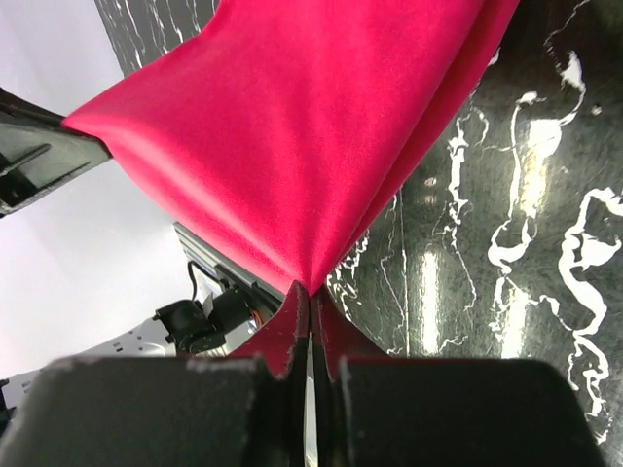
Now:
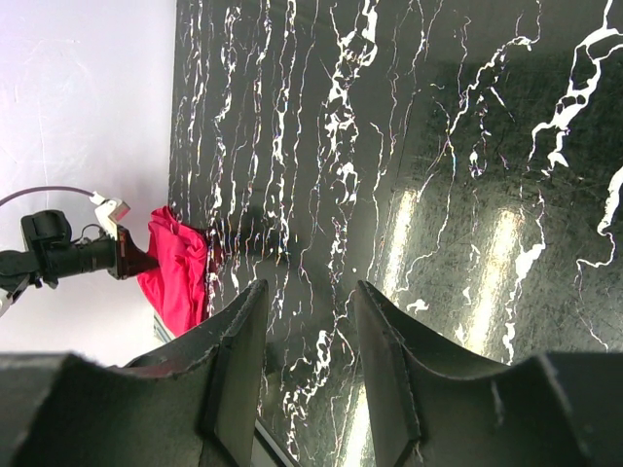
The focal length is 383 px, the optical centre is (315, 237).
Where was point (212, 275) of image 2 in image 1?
hidden
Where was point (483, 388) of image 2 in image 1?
on the gripper
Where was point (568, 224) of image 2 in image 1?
out of view
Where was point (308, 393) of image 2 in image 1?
[350, 265]
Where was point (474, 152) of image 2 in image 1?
out of view
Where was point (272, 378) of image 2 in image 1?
hidden
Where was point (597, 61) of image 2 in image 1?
out of view
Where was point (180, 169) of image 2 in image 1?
[127, 57]
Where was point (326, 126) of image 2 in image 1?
out of view
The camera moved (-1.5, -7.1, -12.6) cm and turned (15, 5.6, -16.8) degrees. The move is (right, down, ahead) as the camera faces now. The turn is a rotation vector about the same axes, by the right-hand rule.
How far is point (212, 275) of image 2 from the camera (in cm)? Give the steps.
Match in image 1: hidden, so can't triangulate
Estimated depth ~ 66.5 cm
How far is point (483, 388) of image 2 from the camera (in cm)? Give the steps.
Match in image 1: it moves with the camera, so can't triangulate
Estimated depth ~ 4.4 cm
